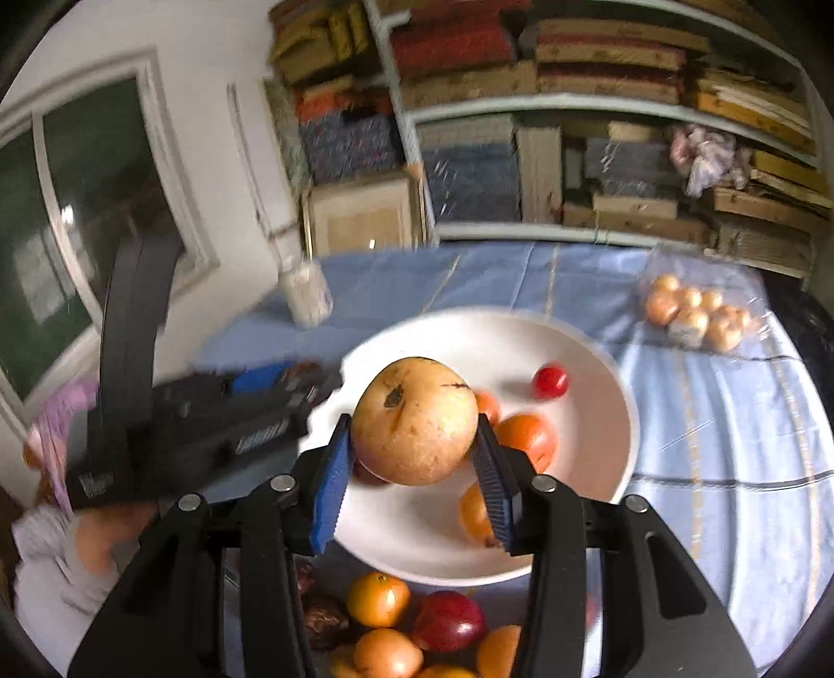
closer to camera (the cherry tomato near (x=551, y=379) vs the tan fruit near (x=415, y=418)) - The tan fruit
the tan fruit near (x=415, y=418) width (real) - 0.04 metres
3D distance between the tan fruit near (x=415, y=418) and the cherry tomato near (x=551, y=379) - 0.18 metres
